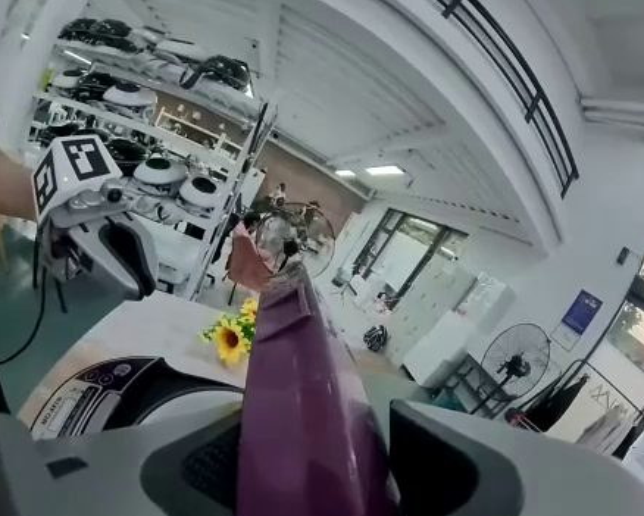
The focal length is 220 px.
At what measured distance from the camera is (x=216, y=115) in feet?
17.179

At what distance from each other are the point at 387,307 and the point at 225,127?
6.048m

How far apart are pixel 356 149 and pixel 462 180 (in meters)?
2.191

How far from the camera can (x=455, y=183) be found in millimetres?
3198

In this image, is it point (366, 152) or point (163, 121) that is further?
point (163, 121)

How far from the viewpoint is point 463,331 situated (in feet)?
7.730

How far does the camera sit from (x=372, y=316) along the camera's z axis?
4.116 m

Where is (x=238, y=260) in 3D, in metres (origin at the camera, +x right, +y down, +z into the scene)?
(-0.945, 0.018, 2.471)

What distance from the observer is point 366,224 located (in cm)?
572.2

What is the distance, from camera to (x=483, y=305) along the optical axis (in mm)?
2384

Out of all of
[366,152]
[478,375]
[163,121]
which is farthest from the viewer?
[163,121]

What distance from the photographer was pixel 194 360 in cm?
47.2

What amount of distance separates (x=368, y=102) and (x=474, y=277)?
2631 mm

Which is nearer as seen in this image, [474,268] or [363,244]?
[474,268]

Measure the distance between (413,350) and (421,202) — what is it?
3.540 meters

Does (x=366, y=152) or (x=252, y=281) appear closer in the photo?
(x=252, y=281)

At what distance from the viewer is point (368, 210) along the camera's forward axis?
5.835m

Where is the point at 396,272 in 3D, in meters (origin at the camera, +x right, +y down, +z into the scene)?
(1.720, 0.313, 5.002)

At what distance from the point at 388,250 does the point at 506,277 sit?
2959 millimetres

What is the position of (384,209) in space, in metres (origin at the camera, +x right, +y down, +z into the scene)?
(1.556, -1.245, 5.523)

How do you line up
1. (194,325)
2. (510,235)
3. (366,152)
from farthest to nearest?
1. (366,152)
2. (510,235)
3. (194,325)

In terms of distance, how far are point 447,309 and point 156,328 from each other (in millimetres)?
3160

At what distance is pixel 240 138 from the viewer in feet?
18.110
